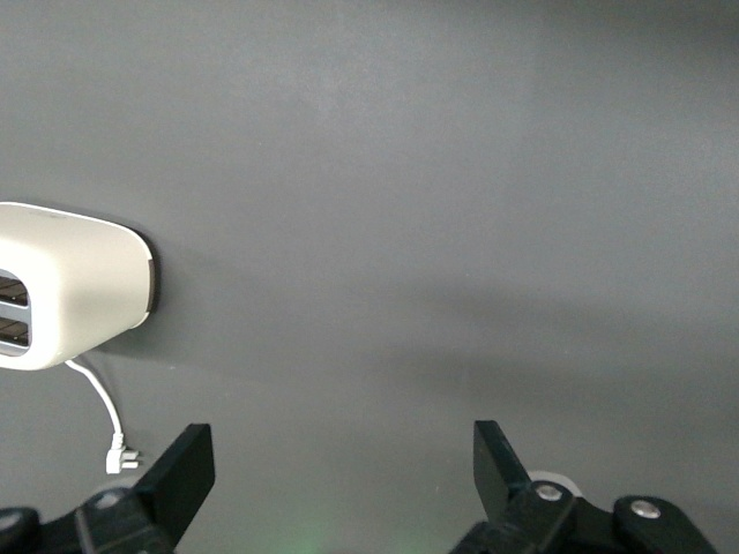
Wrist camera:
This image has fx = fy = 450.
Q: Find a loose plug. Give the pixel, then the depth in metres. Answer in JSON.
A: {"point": [114, 458], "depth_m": 0.637}
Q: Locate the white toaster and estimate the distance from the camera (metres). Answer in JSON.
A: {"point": [69, 300], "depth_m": 0.430}
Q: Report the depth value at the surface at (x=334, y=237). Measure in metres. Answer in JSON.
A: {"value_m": 0.528}
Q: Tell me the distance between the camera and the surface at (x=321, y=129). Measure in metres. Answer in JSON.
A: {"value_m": 0.500}
